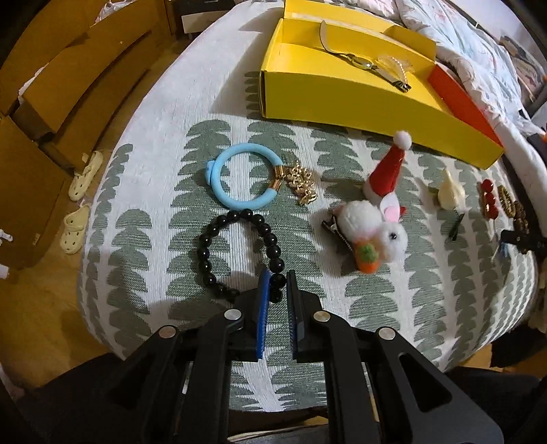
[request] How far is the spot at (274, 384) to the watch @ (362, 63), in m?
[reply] 0.410 m
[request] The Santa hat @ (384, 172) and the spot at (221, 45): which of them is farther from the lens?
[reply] the spot at (221, 45)
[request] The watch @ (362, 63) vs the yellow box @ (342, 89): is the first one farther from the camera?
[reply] yes
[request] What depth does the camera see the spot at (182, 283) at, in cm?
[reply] 13.1 cm
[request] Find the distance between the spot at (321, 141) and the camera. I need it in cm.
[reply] 19.5 cm
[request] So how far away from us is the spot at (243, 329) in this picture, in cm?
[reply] 7.3 cm
